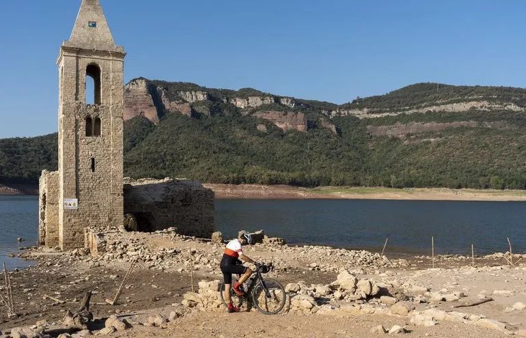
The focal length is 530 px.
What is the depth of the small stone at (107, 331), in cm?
948.4
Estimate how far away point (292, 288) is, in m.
11.547
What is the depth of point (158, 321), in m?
9.863
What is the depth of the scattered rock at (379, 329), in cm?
850.0
